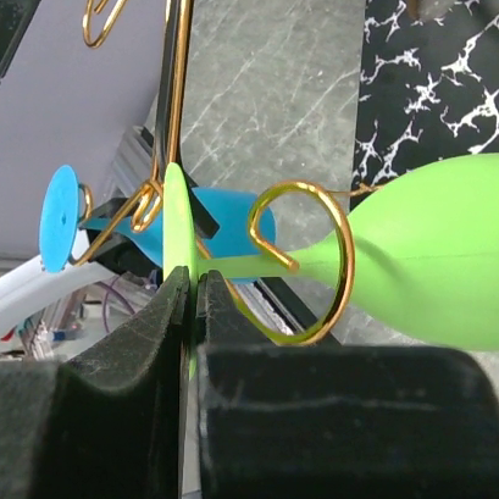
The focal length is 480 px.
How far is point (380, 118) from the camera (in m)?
0.443
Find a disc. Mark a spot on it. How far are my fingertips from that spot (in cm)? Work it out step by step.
Where the fingertips would meet: pixel (207, 271), depth ≈ 14.9 cm
Disc: pixel (60, 203), depth ≈ 33.7 cm
Forward = object depth - fingertip depth = 33.7 - 14.9 = 18.8 cm
Right of the fingertips ≈ -10.7 cm
Down from the fingertips ≈ -2.7 cm
Distance = sqrt(forward^2 + right^2 + down^2) = sqrt(18.8^2 + (-10.7)^2 + (-2.7)^2) = 21.8 cm
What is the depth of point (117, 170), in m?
0.861
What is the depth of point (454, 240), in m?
0.159
